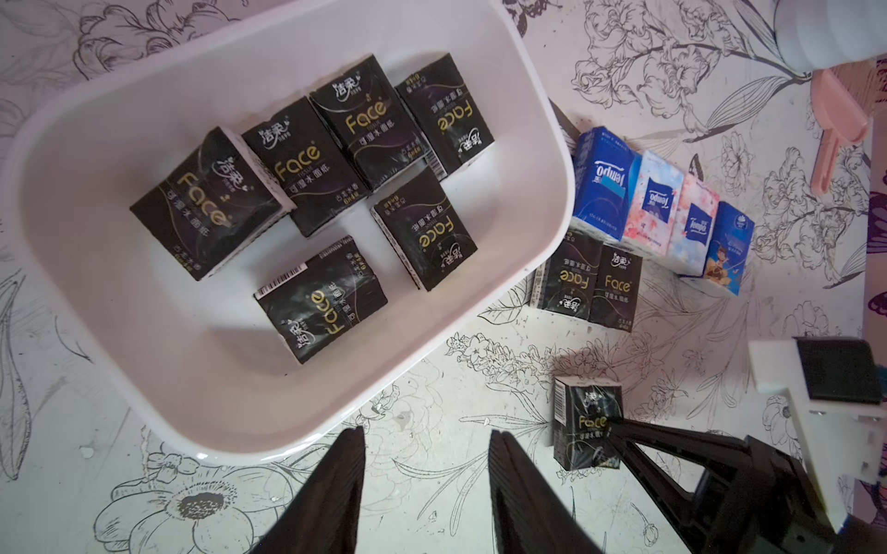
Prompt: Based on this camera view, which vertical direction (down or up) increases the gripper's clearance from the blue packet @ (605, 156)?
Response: down

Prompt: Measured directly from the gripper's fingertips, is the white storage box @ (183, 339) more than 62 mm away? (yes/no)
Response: yes

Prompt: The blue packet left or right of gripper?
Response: right

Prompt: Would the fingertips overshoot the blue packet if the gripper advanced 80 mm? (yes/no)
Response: no

